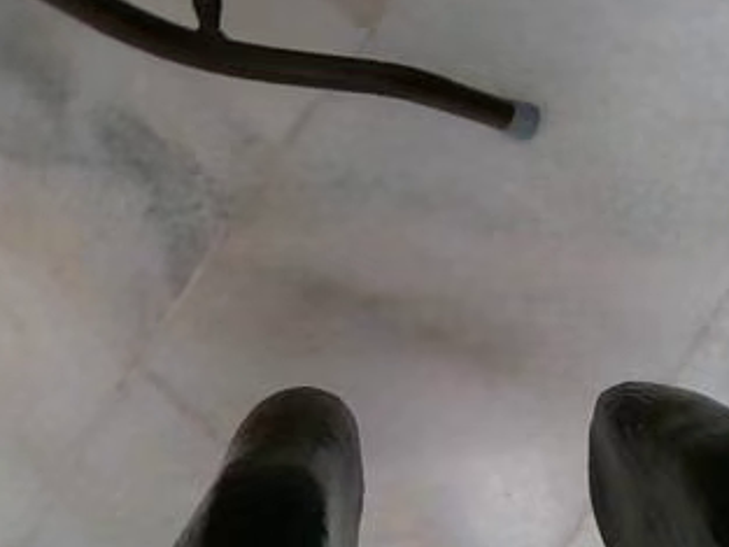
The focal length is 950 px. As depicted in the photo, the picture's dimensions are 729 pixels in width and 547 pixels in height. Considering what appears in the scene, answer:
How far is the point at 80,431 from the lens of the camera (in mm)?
667

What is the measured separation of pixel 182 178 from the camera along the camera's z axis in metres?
0.706

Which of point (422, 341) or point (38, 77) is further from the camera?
point (38, 77)

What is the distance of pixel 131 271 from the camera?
2.271 ft

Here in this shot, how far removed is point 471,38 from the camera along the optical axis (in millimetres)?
718

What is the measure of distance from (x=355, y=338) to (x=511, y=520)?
0.167 meters

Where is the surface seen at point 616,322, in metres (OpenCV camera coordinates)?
(0.177, 0.036, 0.658)

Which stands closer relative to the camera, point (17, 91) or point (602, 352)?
point (602, 352)

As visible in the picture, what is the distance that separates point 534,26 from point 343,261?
0.749 feet

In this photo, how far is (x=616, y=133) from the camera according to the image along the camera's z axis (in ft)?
2.267

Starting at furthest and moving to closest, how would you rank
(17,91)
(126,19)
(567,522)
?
(17,91)
(567,522)
(126,19)

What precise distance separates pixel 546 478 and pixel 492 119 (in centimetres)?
25.1

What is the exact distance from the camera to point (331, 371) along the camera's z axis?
66.3cm

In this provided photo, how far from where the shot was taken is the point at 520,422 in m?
0.646

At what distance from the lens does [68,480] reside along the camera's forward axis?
65.9cm

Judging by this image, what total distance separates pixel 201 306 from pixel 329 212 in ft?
0.377

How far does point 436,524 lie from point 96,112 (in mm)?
397

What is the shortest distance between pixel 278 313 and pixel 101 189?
0.541 ft

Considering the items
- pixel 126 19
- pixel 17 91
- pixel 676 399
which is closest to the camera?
pixel 676 399

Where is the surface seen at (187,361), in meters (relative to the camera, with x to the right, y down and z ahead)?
(-0.127, 0.065, 0.673)

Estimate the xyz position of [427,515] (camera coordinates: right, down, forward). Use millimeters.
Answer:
(43, 168, 635)

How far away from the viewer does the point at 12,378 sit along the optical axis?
0.680 m

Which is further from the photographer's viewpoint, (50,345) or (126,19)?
(50,345)
